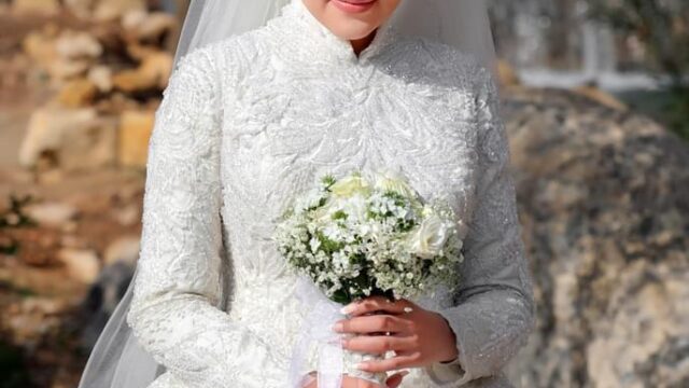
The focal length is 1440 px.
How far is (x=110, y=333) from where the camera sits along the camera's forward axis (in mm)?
3721

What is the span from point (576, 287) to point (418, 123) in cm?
242

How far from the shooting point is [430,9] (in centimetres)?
377

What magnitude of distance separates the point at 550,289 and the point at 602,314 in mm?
233

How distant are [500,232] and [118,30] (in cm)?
1034

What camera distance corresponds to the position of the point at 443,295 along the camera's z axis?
133 inches

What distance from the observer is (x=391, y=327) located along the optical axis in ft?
9.54

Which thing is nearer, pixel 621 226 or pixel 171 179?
pixel 171 179

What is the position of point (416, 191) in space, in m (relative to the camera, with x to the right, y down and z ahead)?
(0.16, -0.01, 3.15)

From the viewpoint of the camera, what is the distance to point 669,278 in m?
5.51

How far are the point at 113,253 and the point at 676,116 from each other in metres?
3.97

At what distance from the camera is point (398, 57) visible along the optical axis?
3.51 metres

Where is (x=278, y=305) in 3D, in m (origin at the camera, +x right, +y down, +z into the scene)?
(-0.15, 0.25, 3.28)

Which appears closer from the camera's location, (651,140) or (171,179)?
(171,179)

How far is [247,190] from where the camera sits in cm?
325

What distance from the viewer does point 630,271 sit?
5574 mm

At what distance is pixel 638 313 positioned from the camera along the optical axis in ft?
17.9

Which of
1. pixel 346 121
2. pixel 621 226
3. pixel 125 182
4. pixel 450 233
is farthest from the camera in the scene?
pixel 125 182

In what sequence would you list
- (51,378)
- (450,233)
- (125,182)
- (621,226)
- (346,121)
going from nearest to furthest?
1. (450,233)
2. (346,121)
3. (621,226)
4. (51,378)
5. (125,182)

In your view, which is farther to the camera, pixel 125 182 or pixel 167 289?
pixel 125 182

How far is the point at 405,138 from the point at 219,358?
0.69 meters

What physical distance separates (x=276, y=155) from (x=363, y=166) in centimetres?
20

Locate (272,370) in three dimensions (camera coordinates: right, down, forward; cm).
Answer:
(-15, 37, 307)
